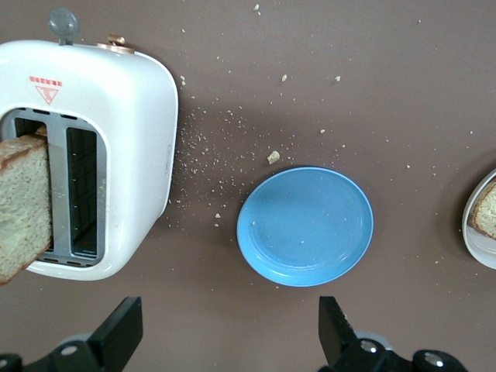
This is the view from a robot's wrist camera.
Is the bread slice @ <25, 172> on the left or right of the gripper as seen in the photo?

left

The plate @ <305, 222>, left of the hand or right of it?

right

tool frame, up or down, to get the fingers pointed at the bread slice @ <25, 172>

up

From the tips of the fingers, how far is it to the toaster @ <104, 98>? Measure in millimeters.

184 millimeters

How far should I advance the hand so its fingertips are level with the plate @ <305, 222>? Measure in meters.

0.287 meters

